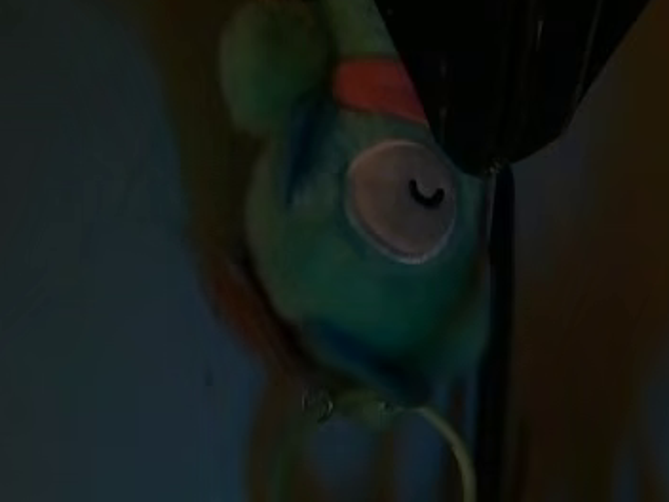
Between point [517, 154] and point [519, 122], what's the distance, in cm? 0.6
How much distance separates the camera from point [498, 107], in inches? 3.5
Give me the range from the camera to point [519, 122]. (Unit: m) 0.090
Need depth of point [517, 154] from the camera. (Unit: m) 0.095
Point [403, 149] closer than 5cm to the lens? No.
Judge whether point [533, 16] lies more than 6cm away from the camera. Yes.
